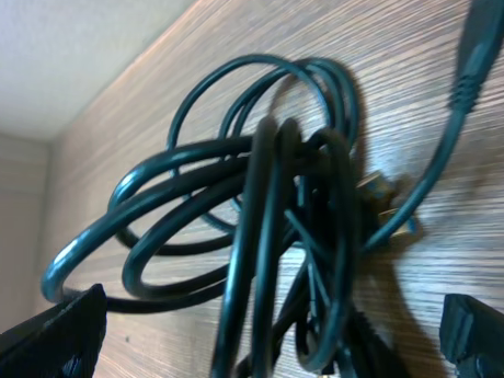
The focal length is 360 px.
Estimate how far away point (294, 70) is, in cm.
20.5
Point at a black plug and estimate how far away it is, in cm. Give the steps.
Pixel: (493, 6)
Edges: (461, 40), (499, 53)
Apparent size = √((499 − 461)² + (53 − 40)²) = 40 px
True size ≈ 1.3 cm
Depth = focal length × true size ÷ apparent size = 360 × 1.3 ÷ 40 = 11.7 cm
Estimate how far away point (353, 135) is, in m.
0.178
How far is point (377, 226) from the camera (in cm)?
16.1
